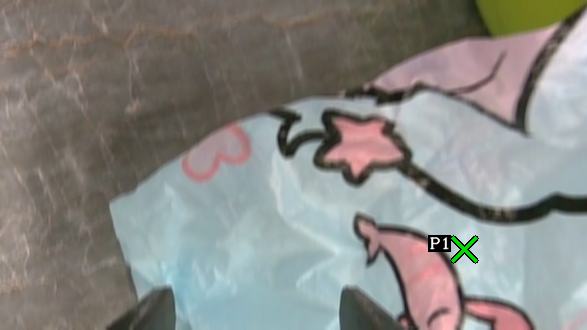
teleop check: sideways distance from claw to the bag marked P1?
right: 68 millimeters
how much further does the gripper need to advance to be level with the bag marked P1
23 millimeters
